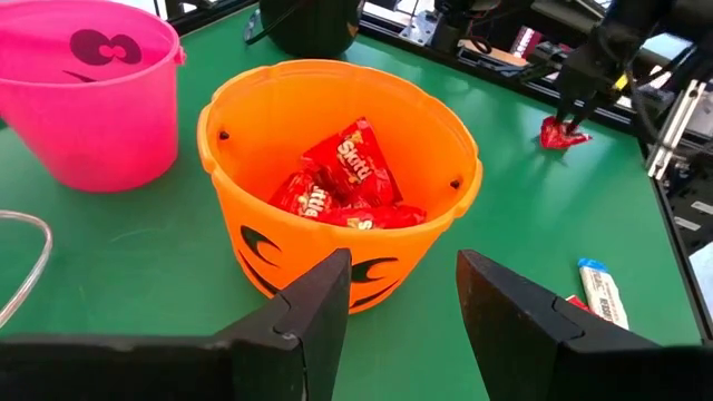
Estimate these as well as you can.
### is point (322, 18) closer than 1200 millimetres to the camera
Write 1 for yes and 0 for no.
1

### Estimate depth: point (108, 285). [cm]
26.7

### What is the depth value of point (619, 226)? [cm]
43.7

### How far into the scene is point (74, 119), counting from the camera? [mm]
251

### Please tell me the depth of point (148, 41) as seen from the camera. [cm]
33.1

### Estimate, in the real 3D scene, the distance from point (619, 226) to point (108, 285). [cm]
53.4

